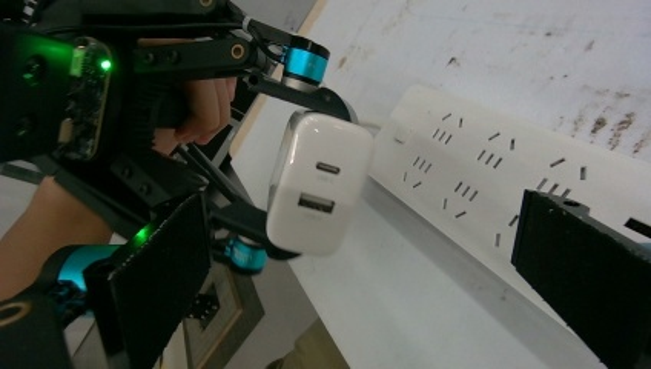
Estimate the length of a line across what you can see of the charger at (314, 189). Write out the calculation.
Physical size ≈ 4.8 cm
Opposite edges: (296, 252), (335, 119)
Size in the image = √((335 − 296)² + (252 − 119)²) = 139 px
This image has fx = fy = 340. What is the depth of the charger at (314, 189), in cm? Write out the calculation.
Depth = focal length × physical size ÷ size in the image = 340 × 4.8 ÷ 139 = 11.7 cm
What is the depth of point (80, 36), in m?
0.132
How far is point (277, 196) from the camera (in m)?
0.112
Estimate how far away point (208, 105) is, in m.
0.186
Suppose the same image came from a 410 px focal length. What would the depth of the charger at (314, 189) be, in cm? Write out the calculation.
Depth = focal length × physical size ÷ size in the image = 410 × 4.8 ÷ 139 = 14.2 cm
